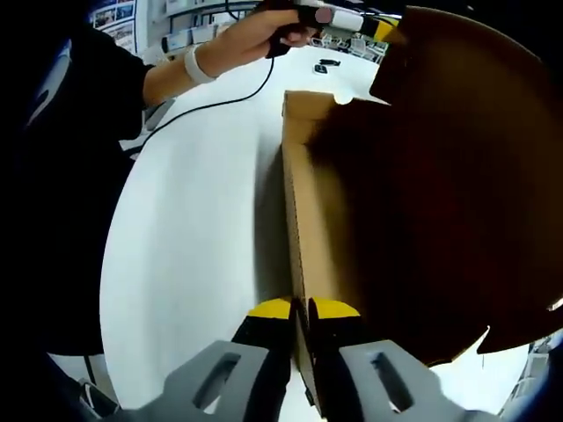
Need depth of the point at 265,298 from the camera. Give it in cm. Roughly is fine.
16 centimeters
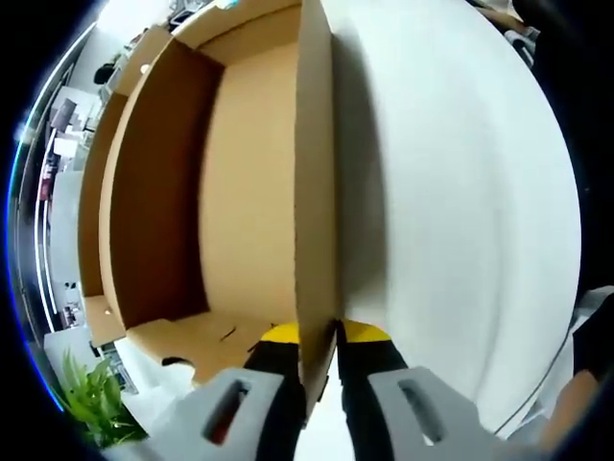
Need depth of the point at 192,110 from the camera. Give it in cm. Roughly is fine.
16 centimeters
